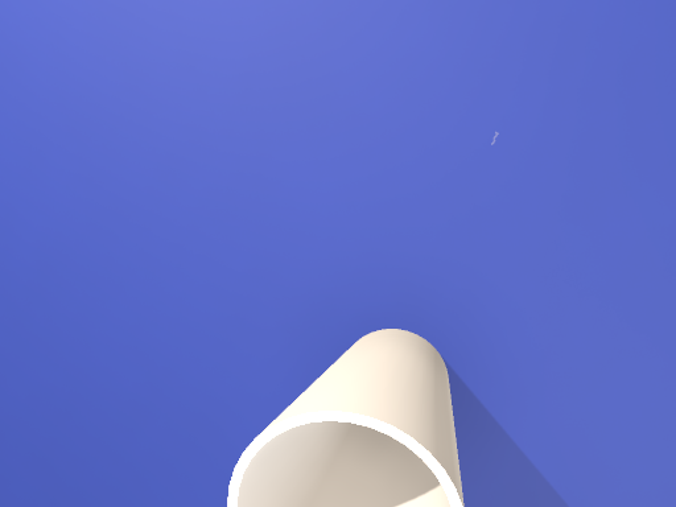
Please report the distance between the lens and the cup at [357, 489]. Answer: It's about 0.237 m away.
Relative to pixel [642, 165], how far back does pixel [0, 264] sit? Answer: Looks like 0.072 m.
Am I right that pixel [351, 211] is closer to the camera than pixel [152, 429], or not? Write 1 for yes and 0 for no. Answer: 1
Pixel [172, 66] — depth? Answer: About 0.277 m.
